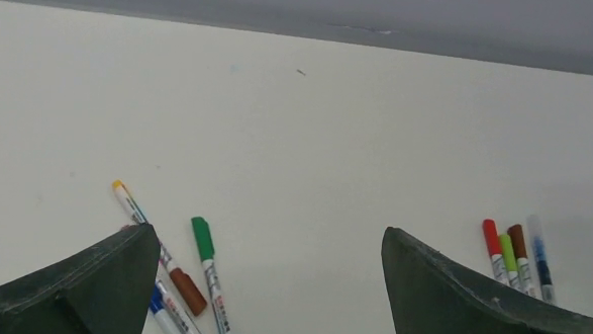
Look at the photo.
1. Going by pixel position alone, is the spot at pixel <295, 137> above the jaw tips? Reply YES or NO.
YES
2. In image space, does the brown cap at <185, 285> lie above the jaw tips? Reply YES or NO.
NO
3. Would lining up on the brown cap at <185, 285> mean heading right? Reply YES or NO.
NO
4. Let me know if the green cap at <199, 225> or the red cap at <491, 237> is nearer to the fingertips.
green cap
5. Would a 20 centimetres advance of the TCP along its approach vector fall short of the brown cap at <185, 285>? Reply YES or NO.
NO
